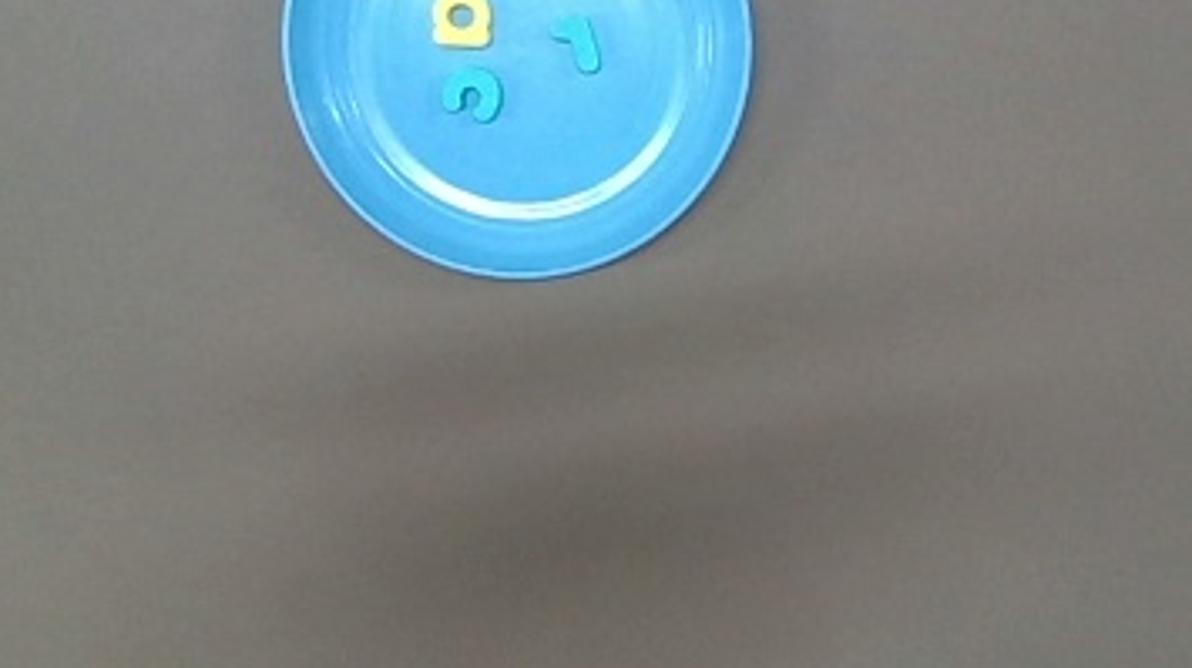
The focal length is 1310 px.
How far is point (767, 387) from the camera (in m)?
0.60
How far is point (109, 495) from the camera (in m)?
0.60
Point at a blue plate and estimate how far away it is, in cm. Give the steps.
Pixel: (629, 149)
Endpoints: (283, 43), (753, 43)
Size in the image = 753 - 283 = 470 px
Physical size ≈ 19.8 cm
Distance = focal length × physical size / size in the image = 1310 × 19.8 / 470 = 55.2 cm
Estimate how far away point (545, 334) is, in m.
0.59
